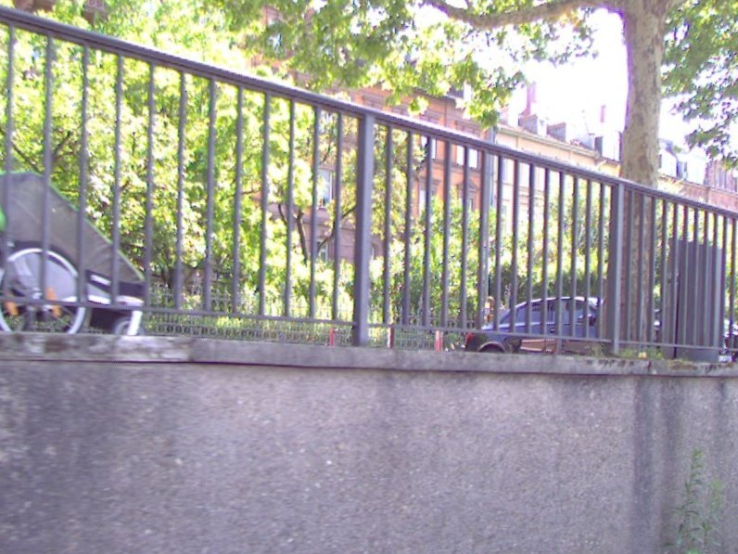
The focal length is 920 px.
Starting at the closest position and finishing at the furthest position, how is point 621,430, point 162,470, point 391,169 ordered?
point 162,470 < point 391,169 < point 621,430

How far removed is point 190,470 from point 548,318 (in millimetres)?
2438

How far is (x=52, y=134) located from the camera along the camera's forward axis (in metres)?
3.08

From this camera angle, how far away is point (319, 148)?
3909mm

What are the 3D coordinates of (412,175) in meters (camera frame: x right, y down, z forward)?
(0.19, -0.43, 4.29)

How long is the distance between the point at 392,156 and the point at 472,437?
1.28 meters

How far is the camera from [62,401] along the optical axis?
2.84 m

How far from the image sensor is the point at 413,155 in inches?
168

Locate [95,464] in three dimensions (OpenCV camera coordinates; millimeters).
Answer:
(-892, 584, 2910)

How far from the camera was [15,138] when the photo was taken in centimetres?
299

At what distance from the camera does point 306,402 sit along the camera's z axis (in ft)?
11.7

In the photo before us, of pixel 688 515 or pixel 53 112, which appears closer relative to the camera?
pixel 53 112

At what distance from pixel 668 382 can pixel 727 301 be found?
173cm

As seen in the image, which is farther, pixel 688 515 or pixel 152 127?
pixel 688 515

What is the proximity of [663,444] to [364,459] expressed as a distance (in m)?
2.36

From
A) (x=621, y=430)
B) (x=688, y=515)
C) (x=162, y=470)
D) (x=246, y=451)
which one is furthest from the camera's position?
(x=688, y=515)

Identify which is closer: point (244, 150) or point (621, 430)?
point (244, 150)

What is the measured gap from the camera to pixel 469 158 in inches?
178

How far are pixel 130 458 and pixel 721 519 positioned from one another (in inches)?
163

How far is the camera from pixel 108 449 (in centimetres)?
294

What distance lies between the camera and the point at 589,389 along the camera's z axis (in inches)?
193

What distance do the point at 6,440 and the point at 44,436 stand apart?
123 mm

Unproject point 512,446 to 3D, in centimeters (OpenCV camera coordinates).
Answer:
(68, 78, 439)
